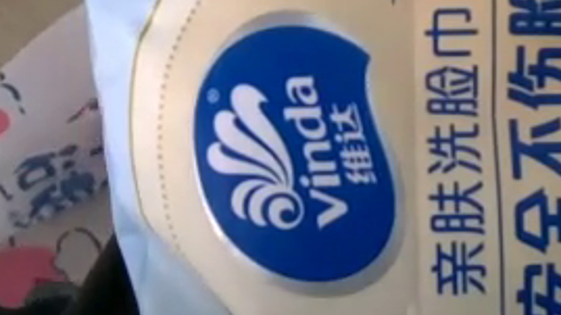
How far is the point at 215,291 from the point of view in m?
0.06

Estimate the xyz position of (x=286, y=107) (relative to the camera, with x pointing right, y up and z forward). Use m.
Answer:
(0.001, 0.004, 0.058)

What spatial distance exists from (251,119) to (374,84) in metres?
0.01

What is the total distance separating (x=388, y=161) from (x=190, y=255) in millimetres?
21

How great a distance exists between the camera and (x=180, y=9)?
0.199ft

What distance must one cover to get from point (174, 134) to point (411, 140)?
0.02 metres

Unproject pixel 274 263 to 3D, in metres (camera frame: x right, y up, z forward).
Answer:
(-0.001, -0.009, 0.061)

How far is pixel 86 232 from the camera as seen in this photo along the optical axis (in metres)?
0.31

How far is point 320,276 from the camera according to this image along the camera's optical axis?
6.0cm

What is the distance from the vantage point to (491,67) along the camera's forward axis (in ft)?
0.18

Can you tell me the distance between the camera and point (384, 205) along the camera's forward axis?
0.06 meters

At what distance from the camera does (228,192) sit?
0.199ft

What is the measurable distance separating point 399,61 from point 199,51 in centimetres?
1.7

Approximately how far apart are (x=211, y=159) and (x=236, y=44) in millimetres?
10

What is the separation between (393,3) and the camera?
5.6cm

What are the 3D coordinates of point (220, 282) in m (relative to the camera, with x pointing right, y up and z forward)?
(-0.005, -0.011, 0.063)

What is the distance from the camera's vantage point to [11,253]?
304mm
